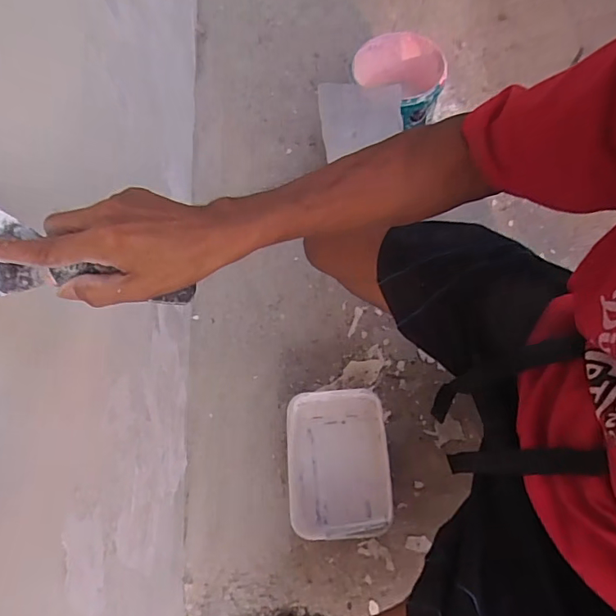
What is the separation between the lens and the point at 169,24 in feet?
3.20

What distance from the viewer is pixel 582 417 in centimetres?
46.1

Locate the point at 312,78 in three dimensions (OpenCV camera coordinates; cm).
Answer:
(1.0, -49.4, 107.5)

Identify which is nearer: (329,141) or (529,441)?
(529,441)

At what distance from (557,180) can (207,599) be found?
0.70 m

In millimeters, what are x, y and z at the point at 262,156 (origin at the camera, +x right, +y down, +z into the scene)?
(-91, -305, 1004)

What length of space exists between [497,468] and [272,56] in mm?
962

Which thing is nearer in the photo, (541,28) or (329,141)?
(329,141)

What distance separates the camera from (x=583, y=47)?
3.559 ft

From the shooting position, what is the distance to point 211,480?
2.515 ft

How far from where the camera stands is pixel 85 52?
2.133ft

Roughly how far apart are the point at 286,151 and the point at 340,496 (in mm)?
659

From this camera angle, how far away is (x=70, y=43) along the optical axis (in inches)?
24.78

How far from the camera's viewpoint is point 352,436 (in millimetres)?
778

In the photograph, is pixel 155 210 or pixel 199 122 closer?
pixel 155 210

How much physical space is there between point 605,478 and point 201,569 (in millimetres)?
555

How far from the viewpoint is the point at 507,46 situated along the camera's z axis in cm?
108.6

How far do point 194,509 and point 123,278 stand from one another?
1.674 feet

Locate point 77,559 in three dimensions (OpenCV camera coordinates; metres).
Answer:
(-0.223, 0.243, 0.482)

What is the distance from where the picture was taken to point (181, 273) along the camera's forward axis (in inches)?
14.22

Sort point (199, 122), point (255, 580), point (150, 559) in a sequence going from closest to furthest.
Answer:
point (150, 559) → point (255, 580) → point (199, 122)

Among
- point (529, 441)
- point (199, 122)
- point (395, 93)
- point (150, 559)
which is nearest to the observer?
point (529, 441)

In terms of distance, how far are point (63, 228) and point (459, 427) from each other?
2.059 feet
